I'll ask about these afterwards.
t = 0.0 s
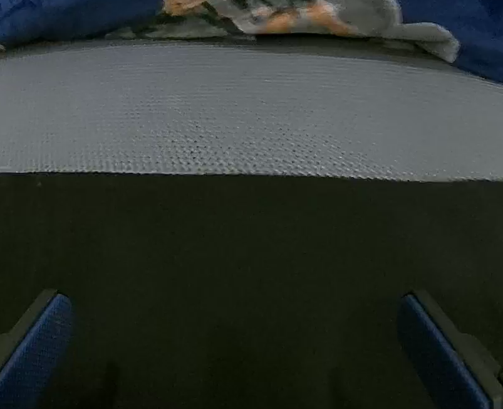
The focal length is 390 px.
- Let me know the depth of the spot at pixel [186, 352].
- 189 mm
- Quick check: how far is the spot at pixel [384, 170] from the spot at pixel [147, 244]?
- 166 mm
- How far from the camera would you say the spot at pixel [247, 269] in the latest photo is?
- 218 mm
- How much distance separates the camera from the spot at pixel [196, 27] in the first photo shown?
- 353 mm
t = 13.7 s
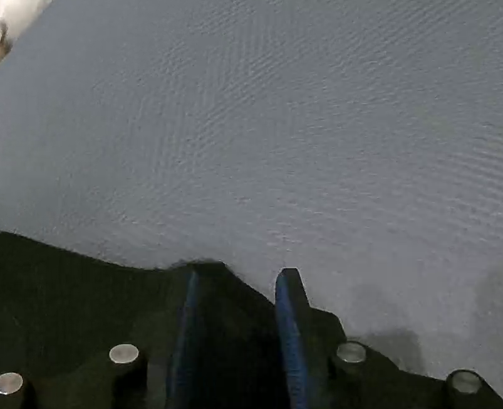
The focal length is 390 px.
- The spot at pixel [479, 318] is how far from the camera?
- 139 mm
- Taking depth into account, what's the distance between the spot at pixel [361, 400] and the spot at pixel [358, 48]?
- 215 mm
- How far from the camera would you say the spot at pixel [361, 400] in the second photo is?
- 68 mm
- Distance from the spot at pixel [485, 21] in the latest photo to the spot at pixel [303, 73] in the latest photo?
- 136 mm
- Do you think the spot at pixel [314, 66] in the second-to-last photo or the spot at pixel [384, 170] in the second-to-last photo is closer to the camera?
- the spot at pixel [384, 170] in the second-to-last photo
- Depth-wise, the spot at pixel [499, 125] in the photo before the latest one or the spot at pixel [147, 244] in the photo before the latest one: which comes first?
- the spot at pixel [147, 244] in the photo before the latest one
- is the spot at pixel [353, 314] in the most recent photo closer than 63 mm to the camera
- no
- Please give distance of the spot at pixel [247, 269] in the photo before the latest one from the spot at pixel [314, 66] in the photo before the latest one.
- 208 mm
